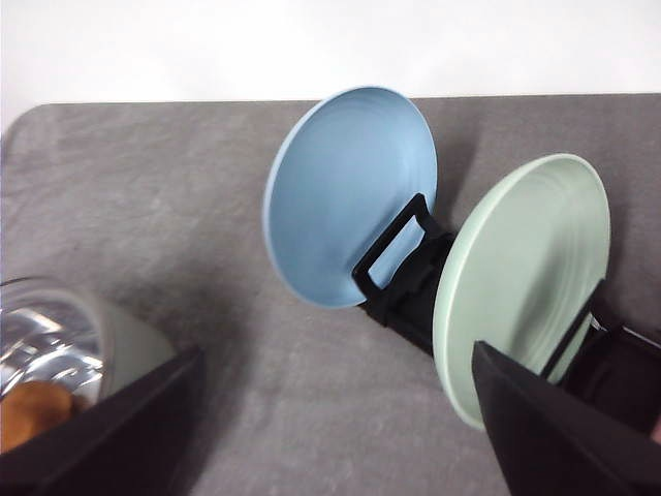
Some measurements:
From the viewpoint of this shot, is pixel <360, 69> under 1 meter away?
yes
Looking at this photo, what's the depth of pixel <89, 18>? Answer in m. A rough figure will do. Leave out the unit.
0.67
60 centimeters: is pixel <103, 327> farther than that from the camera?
no
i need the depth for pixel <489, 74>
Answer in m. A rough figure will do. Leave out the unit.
0.57
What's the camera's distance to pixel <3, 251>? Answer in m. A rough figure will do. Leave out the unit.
0.68
